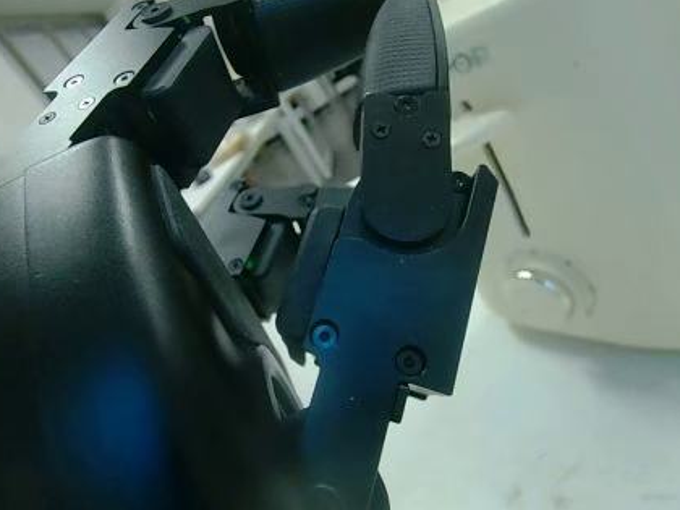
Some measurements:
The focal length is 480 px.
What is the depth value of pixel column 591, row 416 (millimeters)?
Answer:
208 mm, roughly.
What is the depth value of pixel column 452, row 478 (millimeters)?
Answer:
216 mm, roughly.
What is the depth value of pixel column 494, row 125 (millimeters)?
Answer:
173 mm, roughly.
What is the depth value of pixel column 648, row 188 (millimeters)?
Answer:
169 mm, roughly.
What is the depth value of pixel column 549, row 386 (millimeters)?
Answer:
230 mm, roughly.
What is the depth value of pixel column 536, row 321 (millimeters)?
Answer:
227 mm, roughly.
